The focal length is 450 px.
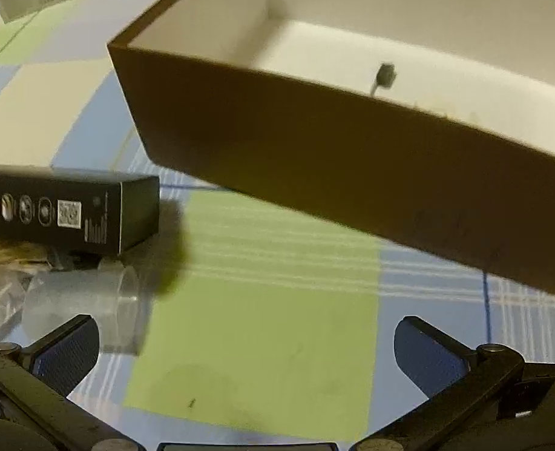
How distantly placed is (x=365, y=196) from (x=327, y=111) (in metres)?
0.069

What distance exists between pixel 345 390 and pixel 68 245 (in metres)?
0.189

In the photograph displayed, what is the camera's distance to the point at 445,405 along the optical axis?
71mm

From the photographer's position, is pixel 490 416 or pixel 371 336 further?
pixel 371 336

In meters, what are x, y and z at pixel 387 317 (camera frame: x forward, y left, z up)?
(0.282, -0.071, -0.059)

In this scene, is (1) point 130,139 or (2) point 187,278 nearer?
(2) point 187,278

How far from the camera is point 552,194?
0.213m

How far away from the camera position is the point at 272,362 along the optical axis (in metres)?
0.269

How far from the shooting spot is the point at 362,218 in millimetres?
307

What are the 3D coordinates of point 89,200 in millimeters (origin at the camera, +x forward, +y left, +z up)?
(252, 111, 15)

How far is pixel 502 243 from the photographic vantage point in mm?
262

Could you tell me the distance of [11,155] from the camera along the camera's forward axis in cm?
39.3

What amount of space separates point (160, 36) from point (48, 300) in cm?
21.1

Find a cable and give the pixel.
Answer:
(384,76)

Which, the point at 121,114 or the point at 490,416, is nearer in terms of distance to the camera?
the point at 490,416

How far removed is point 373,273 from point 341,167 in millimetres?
78

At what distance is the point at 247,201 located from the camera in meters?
0.344

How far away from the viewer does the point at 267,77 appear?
0.782 ft
